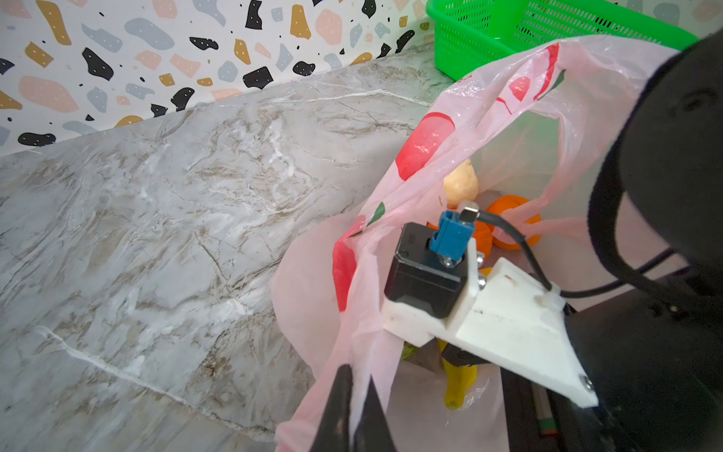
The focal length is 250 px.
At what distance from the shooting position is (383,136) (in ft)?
1.393

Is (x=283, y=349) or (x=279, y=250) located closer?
(x=283, y=349)

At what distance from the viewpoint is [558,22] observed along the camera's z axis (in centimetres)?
48.6

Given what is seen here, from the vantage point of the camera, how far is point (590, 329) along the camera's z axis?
0.360ft

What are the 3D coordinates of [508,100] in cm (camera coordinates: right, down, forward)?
(10.1, -8.6, 16.9)

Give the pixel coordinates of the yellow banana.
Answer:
(458, 387)

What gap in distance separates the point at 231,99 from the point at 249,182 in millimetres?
226

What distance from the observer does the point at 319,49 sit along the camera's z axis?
21.18 inches

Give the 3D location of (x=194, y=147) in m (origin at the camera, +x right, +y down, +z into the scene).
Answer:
(-0.272, -0.142, 0.424)

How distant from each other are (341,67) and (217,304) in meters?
0.541

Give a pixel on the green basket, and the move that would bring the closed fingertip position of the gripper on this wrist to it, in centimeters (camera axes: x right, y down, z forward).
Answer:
[548,23], offset (37.8, -44.5, 40.5)

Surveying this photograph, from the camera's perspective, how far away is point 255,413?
23.3cm

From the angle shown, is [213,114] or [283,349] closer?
[283,349]

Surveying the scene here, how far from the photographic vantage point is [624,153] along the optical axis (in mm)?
62

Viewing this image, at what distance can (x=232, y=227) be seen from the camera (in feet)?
1.113

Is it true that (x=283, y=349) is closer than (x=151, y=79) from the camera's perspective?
Yes

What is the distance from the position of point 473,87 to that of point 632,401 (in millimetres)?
184

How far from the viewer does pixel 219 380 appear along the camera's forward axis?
247mm

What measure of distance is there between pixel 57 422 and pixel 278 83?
580 mm
